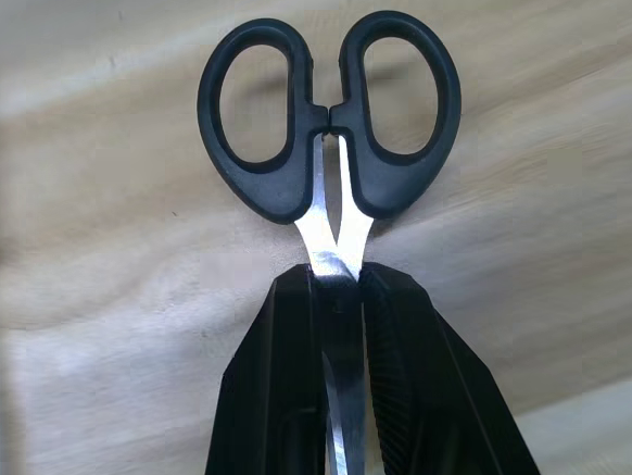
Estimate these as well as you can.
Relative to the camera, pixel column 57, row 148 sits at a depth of 0.124 meters.
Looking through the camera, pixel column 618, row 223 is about 0.113 meters away.
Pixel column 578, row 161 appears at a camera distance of 0.116 meters.
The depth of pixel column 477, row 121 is 0.118 meters.
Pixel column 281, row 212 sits 0.096 meters from the camera.
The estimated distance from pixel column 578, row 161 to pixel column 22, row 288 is 0.156 meters.
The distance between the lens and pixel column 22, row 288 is 0.117 meters.
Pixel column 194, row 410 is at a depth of 0.110 meters.
